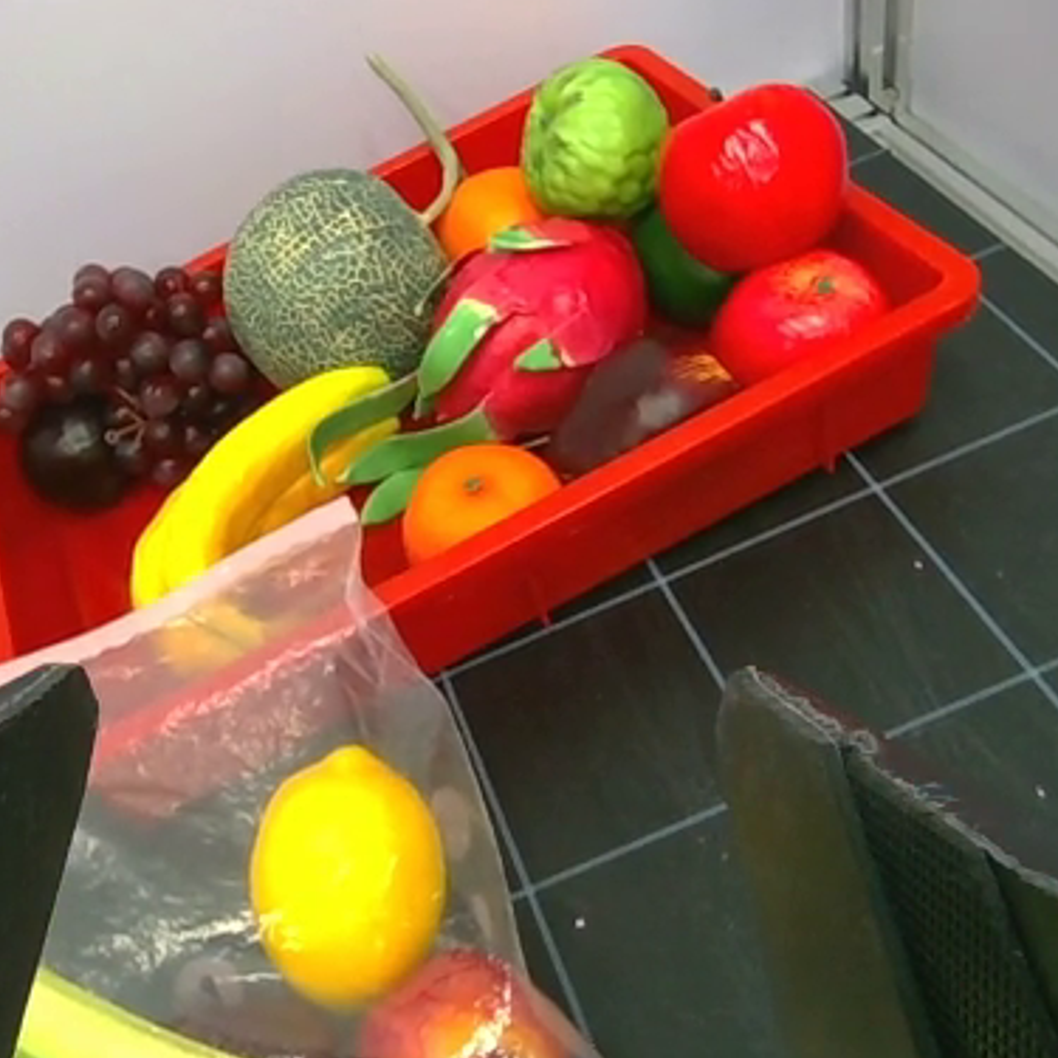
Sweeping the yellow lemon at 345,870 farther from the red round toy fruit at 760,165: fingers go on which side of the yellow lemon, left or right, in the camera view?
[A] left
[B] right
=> [B]
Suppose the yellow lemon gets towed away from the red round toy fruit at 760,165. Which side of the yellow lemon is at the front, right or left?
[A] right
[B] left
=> [B]
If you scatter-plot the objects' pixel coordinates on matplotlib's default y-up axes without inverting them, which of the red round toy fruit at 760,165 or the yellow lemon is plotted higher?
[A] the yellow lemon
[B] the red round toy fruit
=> [A]
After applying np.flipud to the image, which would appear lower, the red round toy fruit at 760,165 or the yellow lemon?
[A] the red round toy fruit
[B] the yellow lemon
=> [A]
